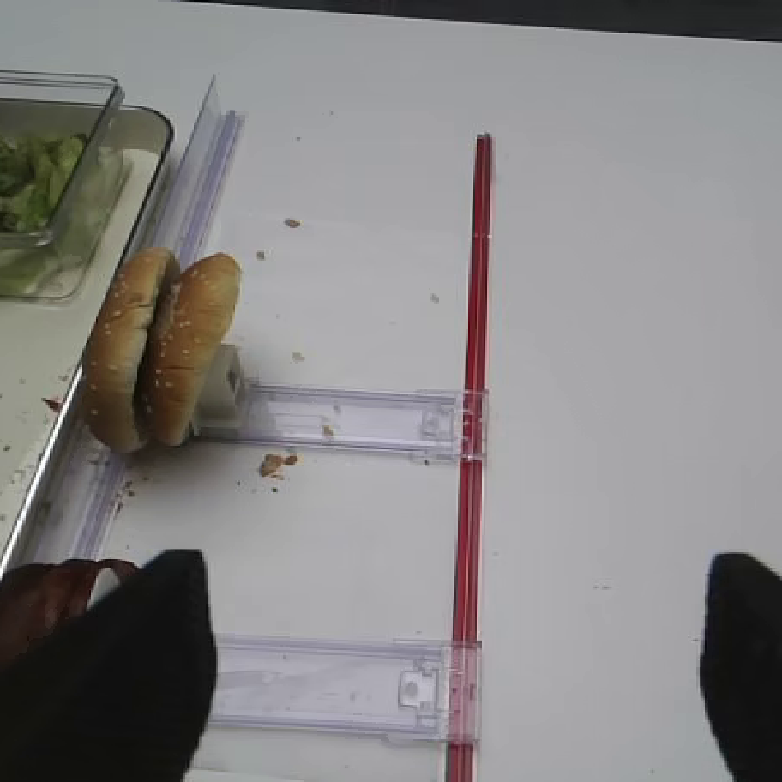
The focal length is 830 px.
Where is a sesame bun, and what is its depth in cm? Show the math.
Location: (120, 333)
Edge pixels: (107, 444), (144, 251)
Apparent size = √((144 − 107)² + (444 − 251)²) = 197 px
Real size ≈ 8.2 cm
Depth = focal length × real size / apparent size = 830 × 8.2 / 197 = 34.5 cm
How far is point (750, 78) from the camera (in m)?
0.604
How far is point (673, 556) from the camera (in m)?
0.377
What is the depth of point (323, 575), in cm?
36.3
